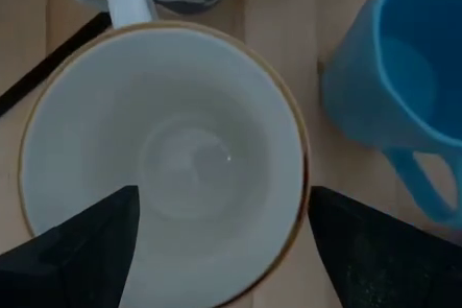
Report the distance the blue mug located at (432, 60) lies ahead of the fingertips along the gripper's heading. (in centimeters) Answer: Around 11.3 cm
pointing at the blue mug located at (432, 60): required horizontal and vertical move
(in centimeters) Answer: Right: 13.1 cm, up: 3.5 cm
